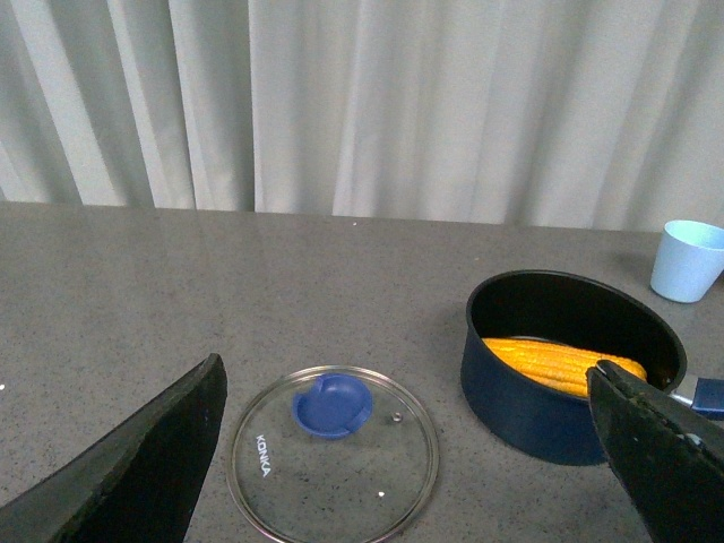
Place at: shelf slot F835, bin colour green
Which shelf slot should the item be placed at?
Shelf slot F835
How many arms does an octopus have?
An octopus has eight arms.
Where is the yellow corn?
The corn is inside the dark pot.
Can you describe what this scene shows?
A dark pot with yellow corn in it sits on a table, next to a round glass lid with a blue knob. A light blue cup stands farther back on the right, and a pale curtain hangs behind the table. Two dark gripper fingers reach in from the bottom corners.
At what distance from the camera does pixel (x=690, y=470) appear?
73mm.
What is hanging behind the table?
A pale grey or white curtain hangs behind the table.
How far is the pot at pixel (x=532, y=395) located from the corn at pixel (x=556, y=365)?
64mm.
